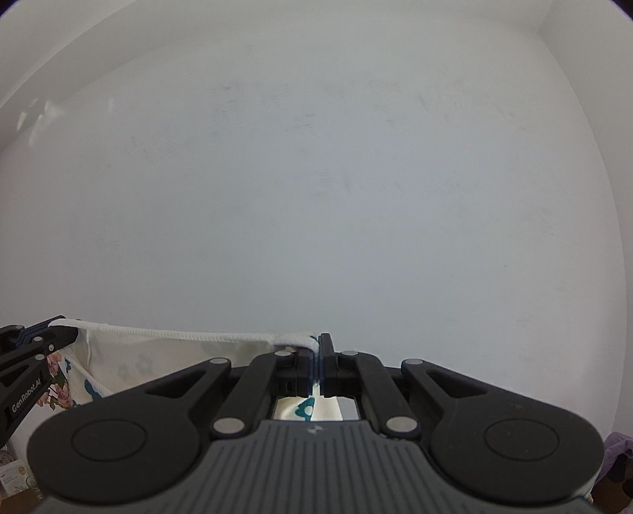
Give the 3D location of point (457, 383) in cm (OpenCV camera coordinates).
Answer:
(4.0, 3.3, 7.3)

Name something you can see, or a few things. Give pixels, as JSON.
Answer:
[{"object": "floral garment", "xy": [158, 364]}]

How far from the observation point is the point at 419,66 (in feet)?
2.346

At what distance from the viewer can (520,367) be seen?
2.152ft

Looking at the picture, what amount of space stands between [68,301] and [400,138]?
126.3 cm

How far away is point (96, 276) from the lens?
0.811m

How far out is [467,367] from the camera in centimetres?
67.7

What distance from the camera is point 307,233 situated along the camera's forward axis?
0.738 meters

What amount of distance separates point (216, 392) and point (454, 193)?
770 mm

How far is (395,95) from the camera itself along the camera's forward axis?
722mm

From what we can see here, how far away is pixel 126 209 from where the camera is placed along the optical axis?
810 millimetres

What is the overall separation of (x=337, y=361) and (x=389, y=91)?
851 mm

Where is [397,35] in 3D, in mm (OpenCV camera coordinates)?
(267, -776, 727)

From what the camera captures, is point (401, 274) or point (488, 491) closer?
point (488, 491)

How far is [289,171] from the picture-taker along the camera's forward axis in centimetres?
75.0

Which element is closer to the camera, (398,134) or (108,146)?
(398,134)

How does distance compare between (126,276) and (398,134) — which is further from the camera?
(126,276)

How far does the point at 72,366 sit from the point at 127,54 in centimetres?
142.3
